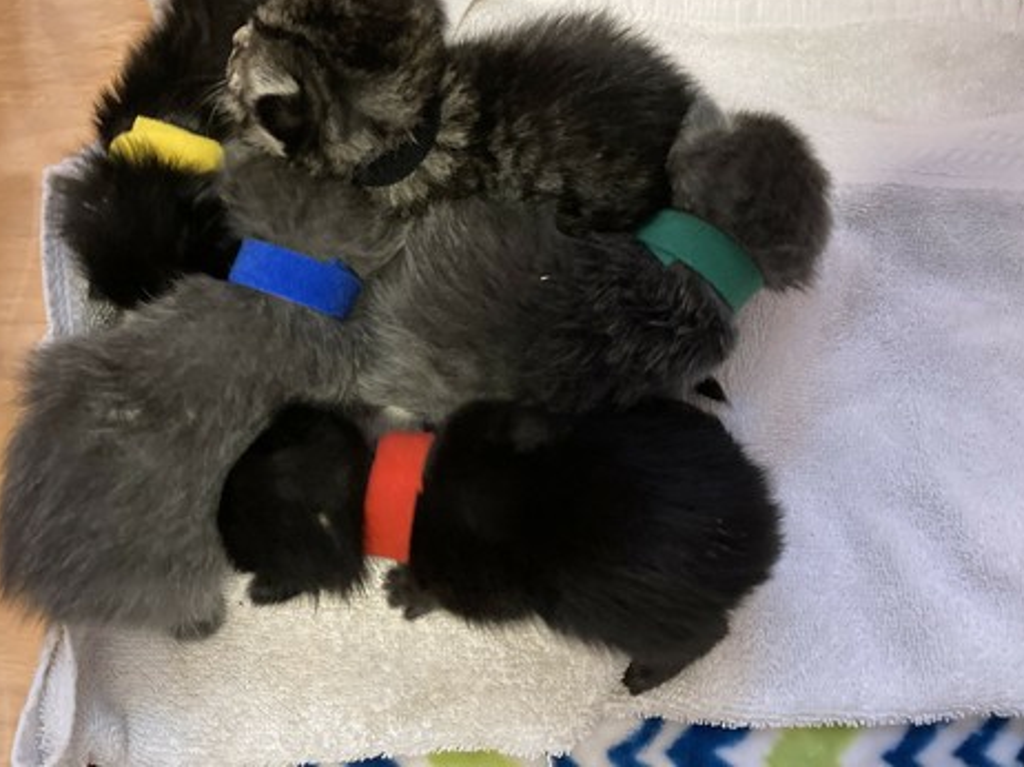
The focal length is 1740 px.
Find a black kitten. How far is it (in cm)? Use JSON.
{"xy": [526, 522], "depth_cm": 42.8}
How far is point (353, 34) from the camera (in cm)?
48.1
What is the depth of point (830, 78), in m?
0.572
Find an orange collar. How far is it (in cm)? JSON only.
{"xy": [395, 493], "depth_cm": 44.2}
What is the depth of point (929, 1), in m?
0.576
